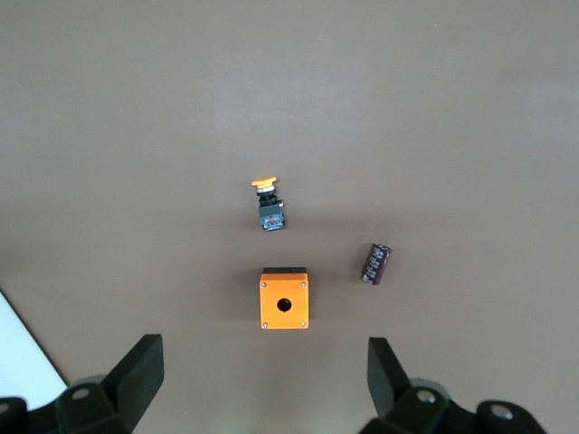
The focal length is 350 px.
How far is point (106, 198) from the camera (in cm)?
55.5
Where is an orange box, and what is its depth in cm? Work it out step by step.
Pixel: (284, 287)
Opposite edges: (284, 268), (284, 328)
Apparent span = 328 - 268 = 60 px
Actual span: about 9.2 cm
Distance = focal length * actual span / apparent span = 350 * 9.2 / 60 = 53.7 cm
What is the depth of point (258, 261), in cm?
57.5
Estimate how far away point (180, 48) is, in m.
0.512
